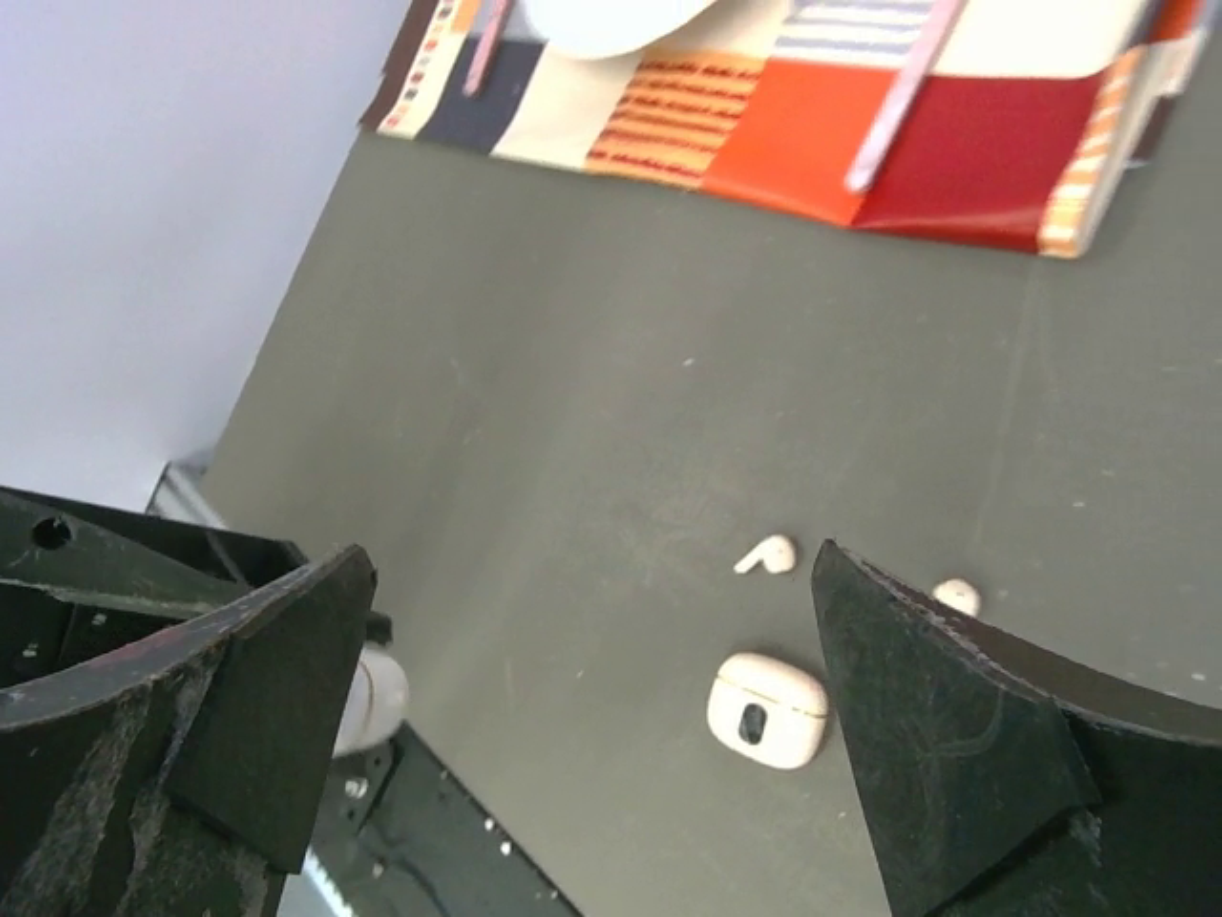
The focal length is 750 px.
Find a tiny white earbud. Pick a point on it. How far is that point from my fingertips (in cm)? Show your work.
Where the fingertips would meet: pixel (591, 566), depth ≈ 14.9 cm
Tiny white earbud: pixel (774, 553), depth ≈ 36.0 cm
Ahead = object depth - fingertip depth = 36.0 - 14.9 = 21.1 cm
Right of the fingertips ≈ 8.2 cm
Down from the fingertips ≈ 2.2 cm
Straight-line distance = sqrt(ahead^2 + right^2 + down^2) = sqrt(21.1^2 + 8.2^2 + 2.2^2) = 22.7 cm
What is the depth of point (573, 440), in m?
0.45
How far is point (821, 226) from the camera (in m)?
0.39
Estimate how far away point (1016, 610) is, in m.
0.31
